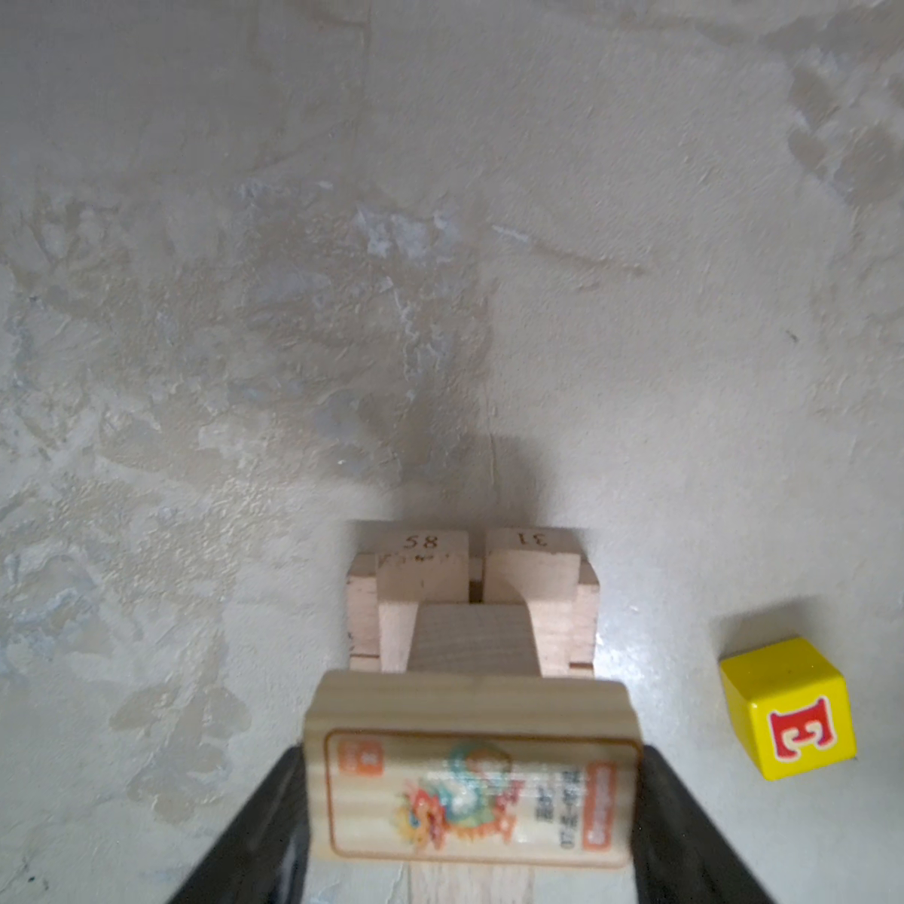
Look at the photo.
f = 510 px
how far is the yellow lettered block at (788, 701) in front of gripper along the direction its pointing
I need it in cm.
3.8 centimeters in the pointing direction.
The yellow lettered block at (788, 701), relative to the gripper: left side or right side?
The yellow lettered block at (788, 701)? right.
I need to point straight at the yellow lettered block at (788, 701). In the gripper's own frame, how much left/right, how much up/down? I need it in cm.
Go 9.5 centimeters to the right and 4.5 centimeters down.
